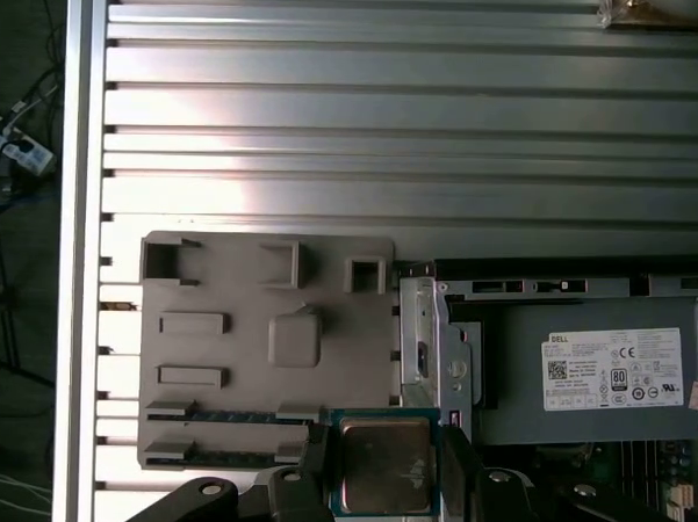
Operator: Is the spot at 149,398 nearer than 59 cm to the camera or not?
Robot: yep
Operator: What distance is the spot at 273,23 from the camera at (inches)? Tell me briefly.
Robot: The spot at 273,23 sits 16.5 in from the camera.
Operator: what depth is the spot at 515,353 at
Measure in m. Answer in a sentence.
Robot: In this image, the depth of the spot at 515,353 is roughly 0.248 m.
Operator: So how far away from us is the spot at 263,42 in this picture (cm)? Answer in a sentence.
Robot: Along the camera's viewing axis, the spot at 263,42 is 41.9 cm out.
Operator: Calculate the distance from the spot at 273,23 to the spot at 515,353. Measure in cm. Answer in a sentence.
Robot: The vector from the spot at 273,23 to the spot at 515,353 has a length of 35.5 cm.
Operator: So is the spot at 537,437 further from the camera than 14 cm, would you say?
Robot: yep
